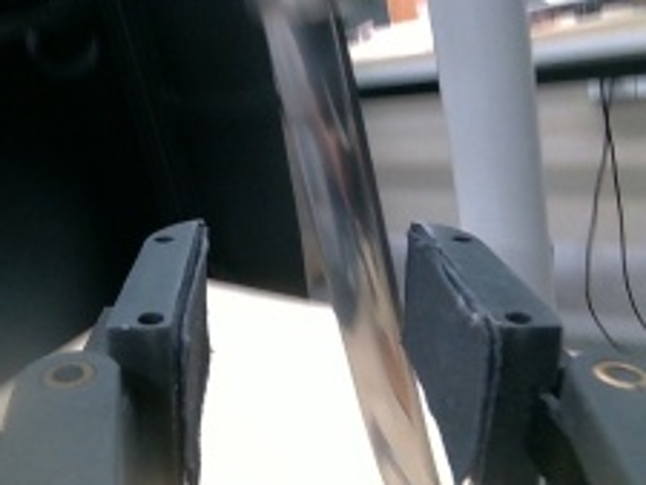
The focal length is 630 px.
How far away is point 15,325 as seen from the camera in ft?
4.594

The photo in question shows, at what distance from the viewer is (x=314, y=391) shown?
48.4 centimetres

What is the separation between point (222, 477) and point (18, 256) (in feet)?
3.890

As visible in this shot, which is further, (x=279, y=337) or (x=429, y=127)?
(x=429, y=127)

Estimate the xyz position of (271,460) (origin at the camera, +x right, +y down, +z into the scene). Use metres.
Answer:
(-0.036, 0.148, 0.423)

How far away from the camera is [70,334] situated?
4.994ft

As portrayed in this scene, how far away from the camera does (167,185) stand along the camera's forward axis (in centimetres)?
154.5

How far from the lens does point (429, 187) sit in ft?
5.321

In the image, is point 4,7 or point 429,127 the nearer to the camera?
point 4,7

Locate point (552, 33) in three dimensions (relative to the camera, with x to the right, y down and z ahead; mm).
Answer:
(461, -426, 1316)

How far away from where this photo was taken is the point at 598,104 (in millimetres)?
1331

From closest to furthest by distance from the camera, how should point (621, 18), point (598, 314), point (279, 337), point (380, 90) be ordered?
point (279, 337), point (380, 90), point (621, 18), point (598, 314)

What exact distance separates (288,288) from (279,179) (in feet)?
0.938

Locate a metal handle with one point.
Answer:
[328, 208]

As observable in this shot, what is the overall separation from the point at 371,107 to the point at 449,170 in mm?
254

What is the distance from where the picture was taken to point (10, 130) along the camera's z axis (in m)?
1.359

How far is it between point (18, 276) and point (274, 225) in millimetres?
618

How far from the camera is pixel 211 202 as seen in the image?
5.075 feet
